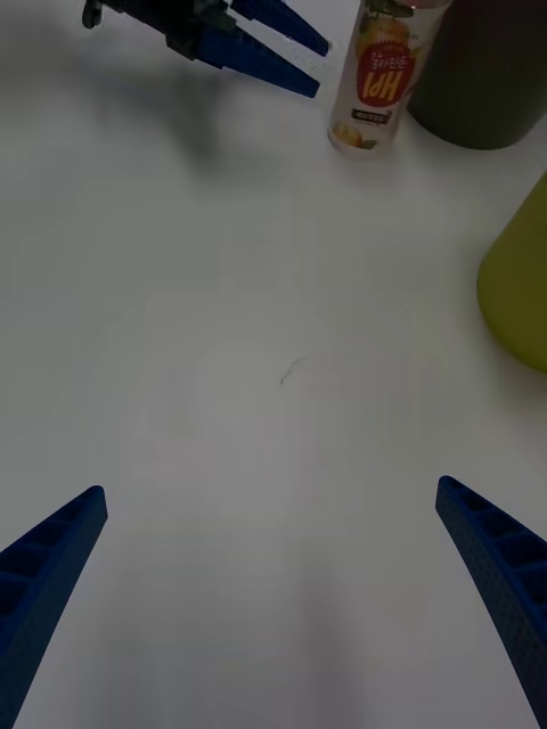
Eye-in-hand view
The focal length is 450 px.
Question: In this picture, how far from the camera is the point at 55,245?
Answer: around 35.5 cm

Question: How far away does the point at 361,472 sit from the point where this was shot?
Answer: around 32.0 cm

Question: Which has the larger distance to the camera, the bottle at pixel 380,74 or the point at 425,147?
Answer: the point at 425,147

